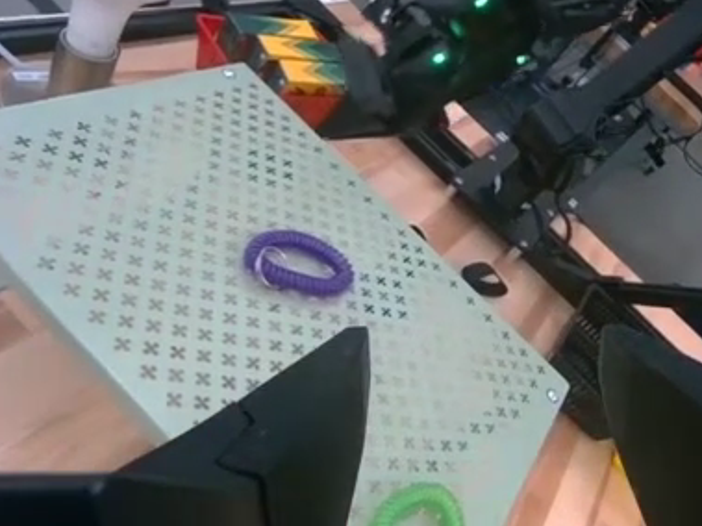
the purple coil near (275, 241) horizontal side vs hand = left
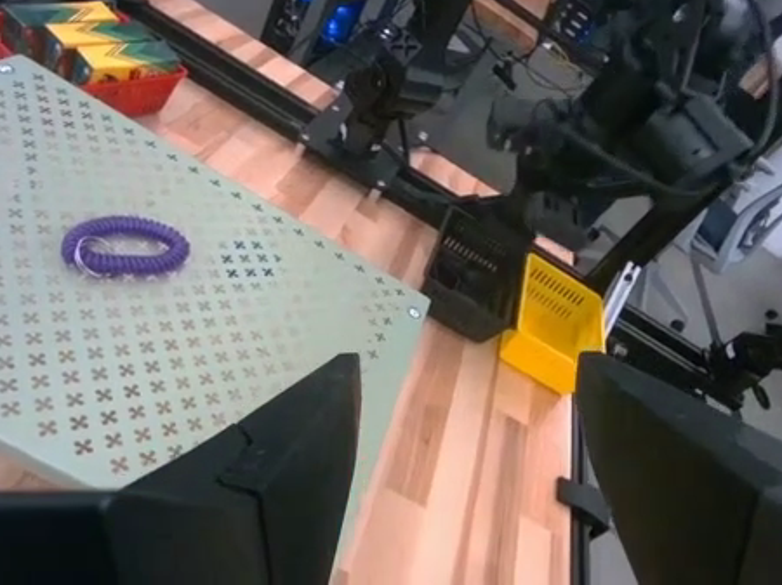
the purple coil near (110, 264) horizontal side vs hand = left
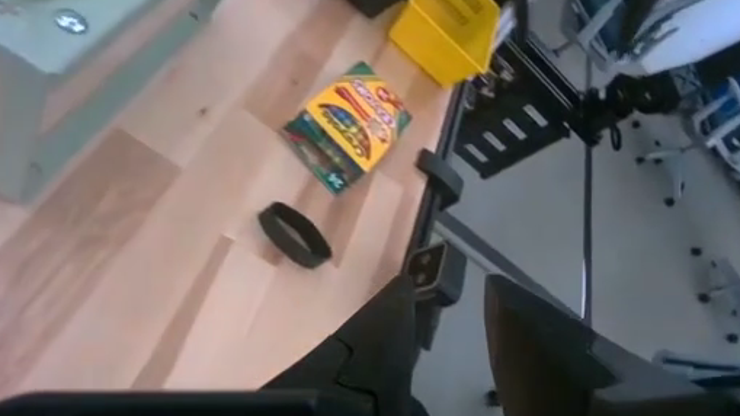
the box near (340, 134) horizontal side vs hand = left
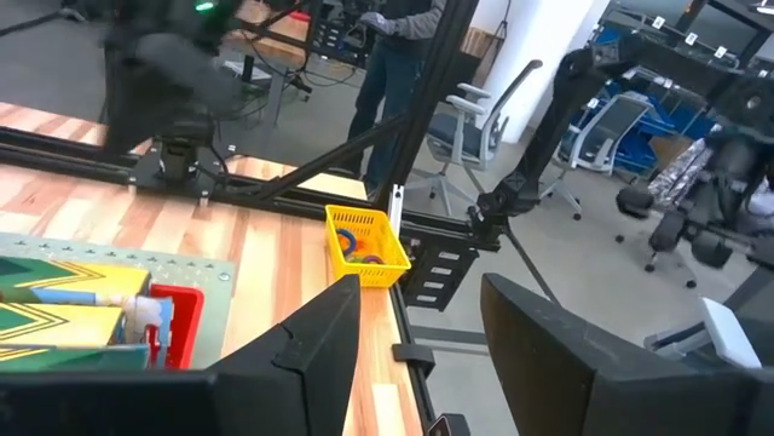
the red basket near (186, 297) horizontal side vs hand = left
